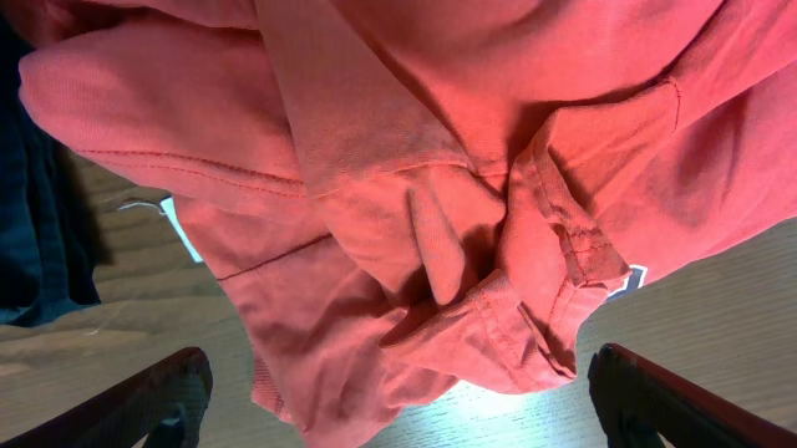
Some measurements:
Prompt: Are my fingertips within 30 cm of the black cloth garment near (47, 290)? Yes or no?
Response: yes

